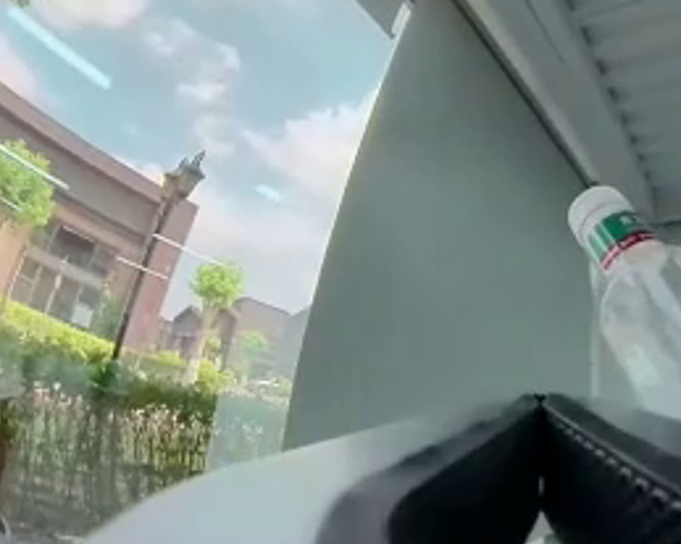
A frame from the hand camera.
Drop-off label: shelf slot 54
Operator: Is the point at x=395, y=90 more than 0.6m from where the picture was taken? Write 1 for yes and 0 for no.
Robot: 1
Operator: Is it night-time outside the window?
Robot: No, it is daytime outside.
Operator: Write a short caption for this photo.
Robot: Clear bottle near a sunny window
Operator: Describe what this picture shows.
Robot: A tilted view shows a clear bottle with a white cap on the right, dark gripper-like parts at the bottom, a grey-green panel in the middle, and a lamp post, greenery and buildings outside on the left.
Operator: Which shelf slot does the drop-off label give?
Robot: The label gives shelf slot 54.
